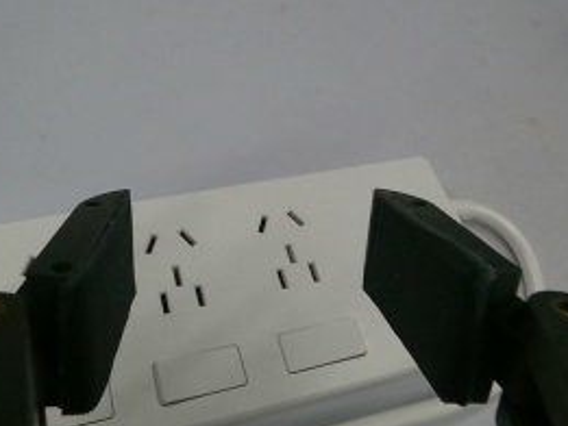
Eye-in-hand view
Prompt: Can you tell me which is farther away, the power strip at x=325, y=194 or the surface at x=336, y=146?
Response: The surface at x=336, y=146

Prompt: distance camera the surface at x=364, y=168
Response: 21.0 centimetres

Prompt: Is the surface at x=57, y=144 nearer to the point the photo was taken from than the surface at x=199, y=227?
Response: No

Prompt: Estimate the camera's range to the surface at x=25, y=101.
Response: 21.9 centimetres

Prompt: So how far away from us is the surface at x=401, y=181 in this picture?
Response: 21.0 centimetres

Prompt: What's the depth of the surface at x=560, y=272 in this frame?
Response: 23.5 centimetres

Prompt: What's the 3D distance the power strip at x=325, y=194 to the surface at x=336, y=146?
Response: 5.0 centimetres

